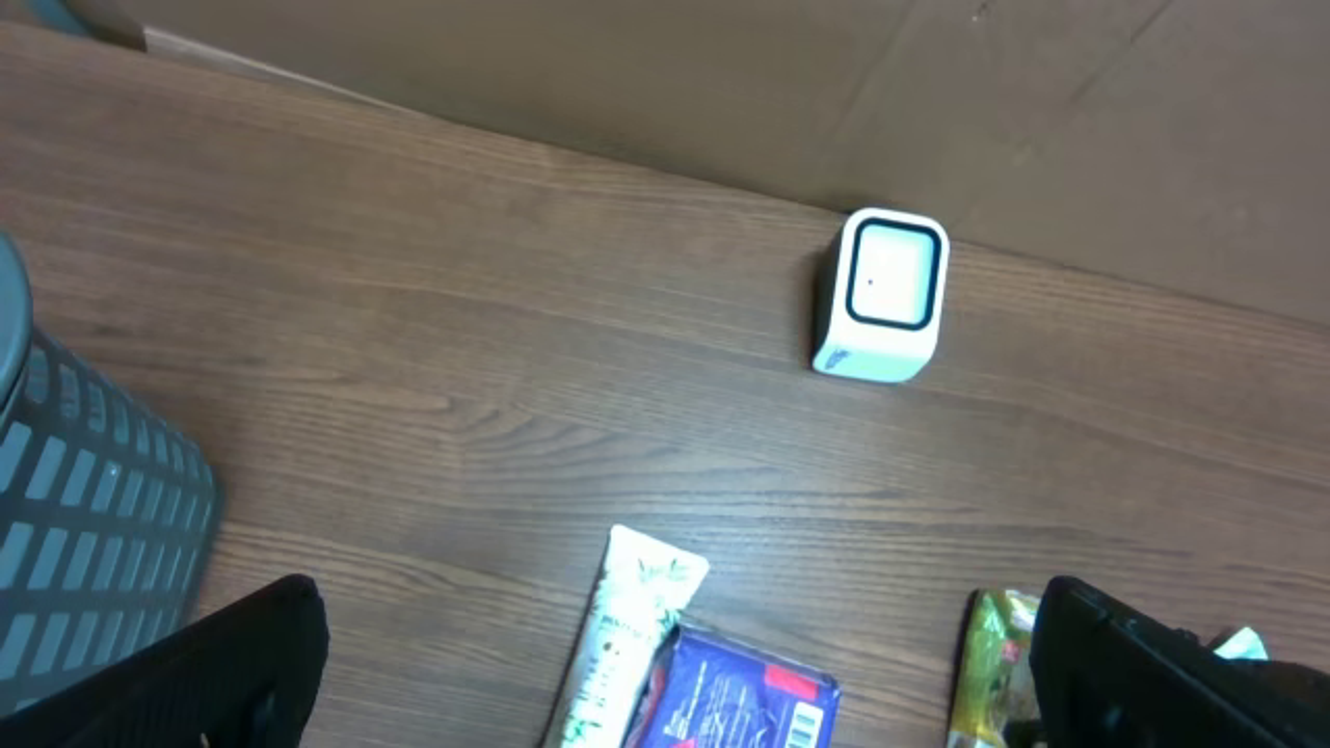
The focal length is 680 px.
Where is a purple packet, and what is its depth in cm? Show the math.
Location: (732, 697)
Endpoints: (649, 686), (838, 686)
Size in pixels = 838 - 649 = 189 px
Real size ≈ 12.8 cm
Depth = focal length × real size / size in pixels = 680 × 12.8 / 189 = 46.1 cm
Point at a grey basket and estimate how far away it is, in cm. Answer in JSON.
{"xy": [109, 487], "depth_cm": 33.3}
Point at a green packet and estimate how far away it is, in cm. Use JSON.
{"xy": [994, 707], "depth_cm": 49.4}
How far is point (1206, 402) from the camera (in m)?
0.629
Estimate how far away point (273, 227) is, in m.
0.563
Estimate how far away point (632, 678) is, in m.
0.448
